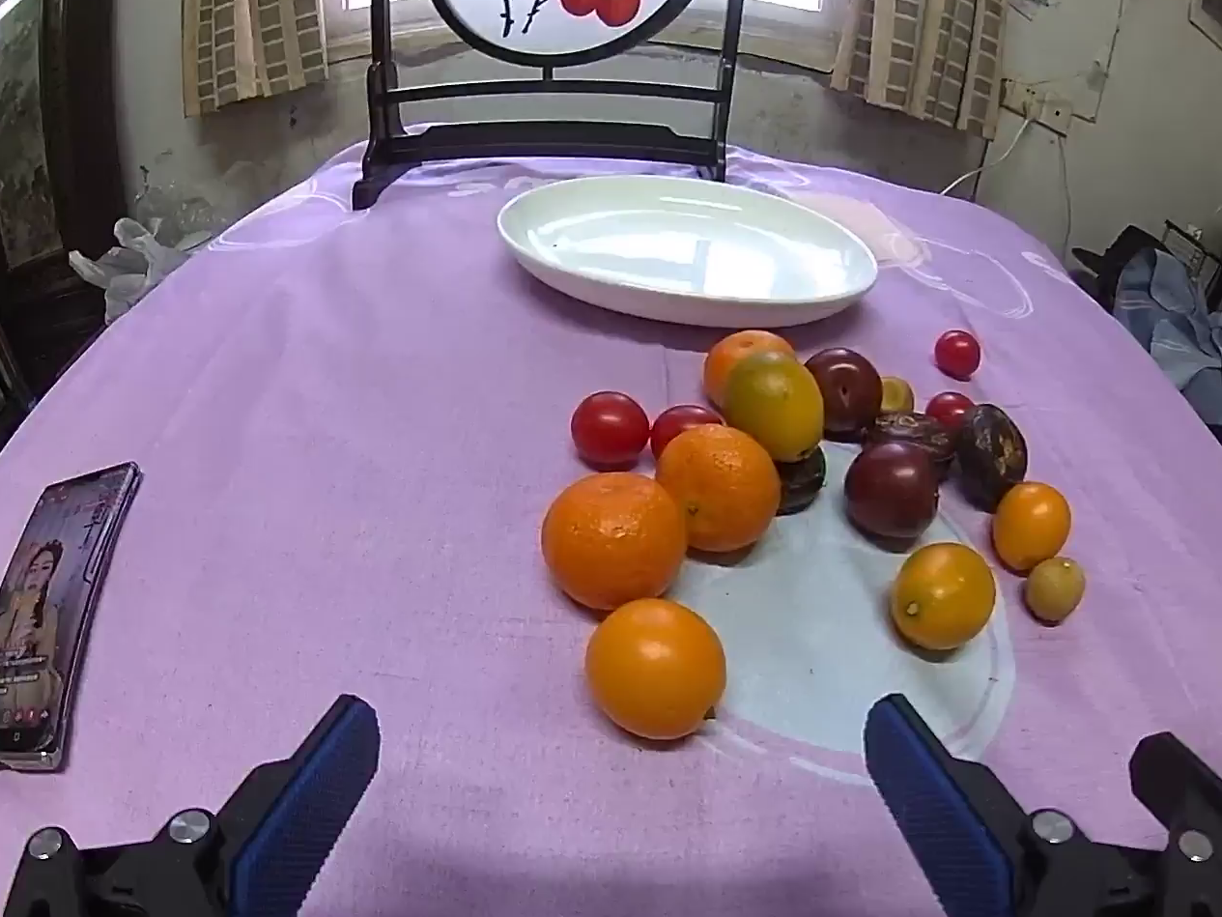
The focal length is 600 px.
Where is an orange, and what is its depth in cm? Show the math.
Position in the image: (653, 661)
Opposite edges: (601, 624), (709, 711)
Apparent size = sqrt((709 - 601)**2 + (711 - 624)**2) = 139 px
Actual size ~ 3.7 cm
Distance from the camera = focal length * actual size / apparent size = 600 * 3.7 / 139 = 16.0 cm
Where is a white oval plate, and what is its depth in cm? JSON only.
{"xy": [653, 246], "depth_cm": 38.9}
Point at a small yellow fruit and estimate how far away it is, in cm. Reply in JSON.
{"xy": [1055, 587], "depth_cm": 18.8}
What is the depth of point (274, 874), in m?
0.06
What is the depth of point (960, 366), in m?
0.31
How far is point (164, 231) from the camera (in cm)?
98.6
